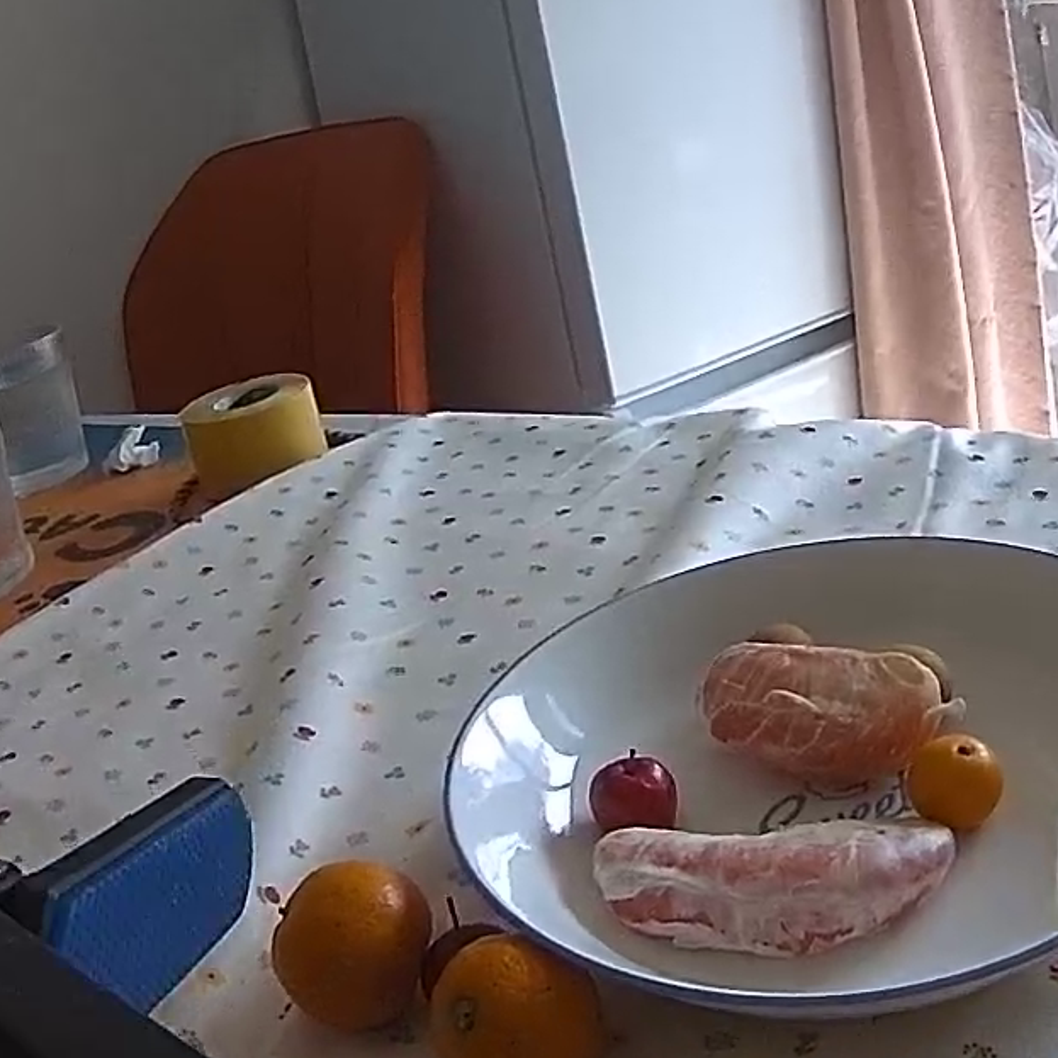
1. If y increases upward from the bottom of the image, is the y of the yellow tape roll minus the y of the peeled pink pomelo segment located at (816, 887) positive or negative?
positive
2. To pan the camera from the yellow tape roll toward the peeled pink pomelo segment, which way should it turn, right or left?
right
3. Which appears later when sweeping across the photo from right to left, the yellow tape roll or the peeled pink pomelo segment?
the yellow tape roll
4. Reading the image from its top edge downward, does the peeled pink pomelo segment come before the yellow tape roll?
no
